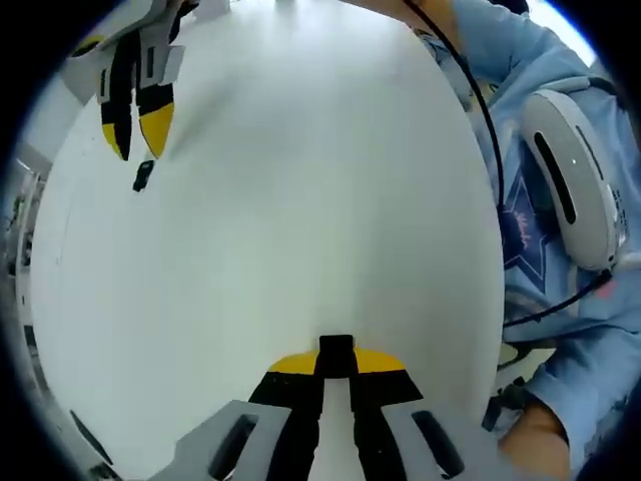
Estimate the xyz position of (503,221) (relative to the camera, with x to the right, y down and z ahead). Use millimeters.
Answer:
(192, -33, 177)

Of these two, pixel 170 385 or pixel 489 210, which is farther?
pixel 489 210

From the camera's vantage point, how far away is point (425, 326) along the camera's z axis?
0.129m

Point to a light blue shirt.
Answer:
(562,271)

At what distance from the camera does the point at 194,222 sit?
13.4 centimetres

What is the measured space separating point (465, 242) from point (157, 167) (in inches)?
10.99

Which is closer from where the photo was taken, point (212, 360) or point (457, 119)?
point (212, 360)

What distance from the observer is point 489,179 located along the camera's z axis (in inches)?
6.06

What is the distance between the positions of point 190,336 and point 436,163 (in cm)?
23.4

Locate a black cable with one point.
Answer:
[484, 111]

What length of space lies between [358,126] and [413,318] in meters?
0.154

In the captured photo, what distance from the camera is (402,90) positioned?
169 millimetres

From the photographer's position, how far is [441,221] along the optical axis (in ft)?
0.468

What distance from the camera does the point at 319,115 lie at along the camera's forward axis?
155 millimetres

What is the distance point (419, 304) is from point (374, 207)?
2.86 inches

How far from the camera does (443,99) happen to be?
171mm

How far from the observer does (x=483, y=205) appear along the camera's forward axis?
0.148 m

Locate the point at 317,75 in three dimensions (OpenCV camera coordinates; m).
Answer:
(-0.013, -0.186, 0.167)

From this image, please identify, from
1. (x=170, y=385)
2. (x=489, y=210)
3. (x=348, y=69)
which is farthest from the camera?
(x=348, y=69)
